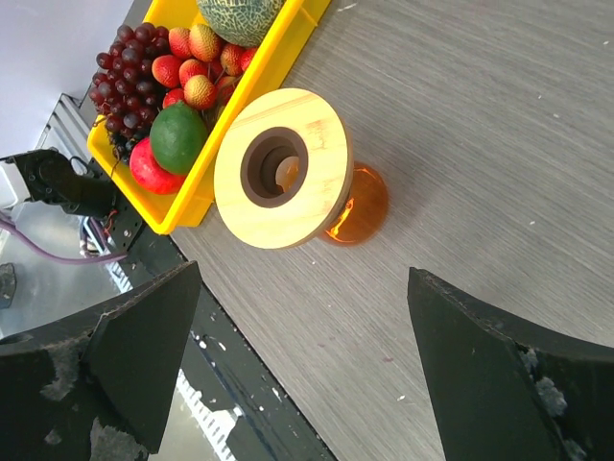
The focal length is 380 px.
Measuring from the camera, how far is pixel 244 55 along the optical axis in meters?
0.45

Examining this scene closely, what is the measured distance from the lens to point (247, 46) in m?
0.44

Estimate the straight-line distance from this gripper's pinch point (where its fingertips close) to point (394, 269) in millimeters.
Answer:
233

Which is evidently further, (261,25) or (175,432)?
(175,432)

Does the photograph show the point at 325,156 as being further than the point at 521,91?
No

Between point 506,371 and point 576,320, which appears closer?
point 506,371

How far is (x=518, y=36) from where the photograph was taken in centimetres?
33.1

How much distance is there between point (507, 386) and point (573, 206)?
0.930ft

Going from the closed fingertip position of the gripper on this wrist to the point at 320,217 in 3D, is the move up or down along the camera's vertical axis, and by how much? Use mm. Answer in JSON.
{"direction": "up", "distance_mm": 26}

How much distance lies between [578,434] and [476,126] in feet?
1.07

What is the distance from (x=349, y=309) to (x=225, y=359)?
0.18 metres

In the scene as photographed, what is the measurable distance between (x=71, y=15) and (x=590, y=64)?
2.644 feet

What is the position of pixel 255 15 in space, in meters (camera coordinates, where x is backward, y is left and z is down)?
(-0.392, 0.056, -0.225)

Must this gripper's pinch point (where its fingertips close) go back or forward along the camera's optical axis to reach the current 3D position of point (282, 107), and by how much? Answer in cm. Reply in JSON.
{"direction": "forward", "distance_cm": 12.9}

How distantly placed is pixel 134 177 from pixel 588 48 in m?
0.49

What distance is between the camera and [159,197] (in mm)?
514

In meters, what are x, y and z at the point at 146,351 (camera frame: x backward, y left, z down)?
(-0.103, 0.045, 0.033)

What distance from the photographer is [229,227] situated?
0.29 meters

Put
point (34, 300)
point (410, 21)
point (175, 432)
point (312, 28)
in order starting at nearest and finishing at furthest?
1. point (410, 21)
2. point (312, 28)
3. point (175, 432)
4. point (34, 300)

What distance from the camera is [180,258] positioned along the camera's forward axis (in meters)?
0.52

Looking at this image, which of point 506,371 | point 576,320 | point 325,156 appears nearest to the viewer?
point 506,371

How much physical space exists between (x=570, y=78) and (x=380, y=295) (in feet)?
0.81

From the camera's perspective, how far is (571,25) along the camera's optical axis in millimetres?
311

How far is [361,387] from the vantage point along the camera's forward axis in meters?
0.37

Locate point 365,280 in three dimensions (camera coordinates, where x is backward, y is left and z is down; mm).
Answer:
(-380, -57, 51)

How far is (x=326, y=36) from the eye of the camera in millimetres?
437

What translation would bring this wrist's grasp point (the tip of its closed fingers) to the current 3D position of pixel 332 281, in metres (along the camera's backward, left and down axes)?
(-0.249, -0.028, 0.037)
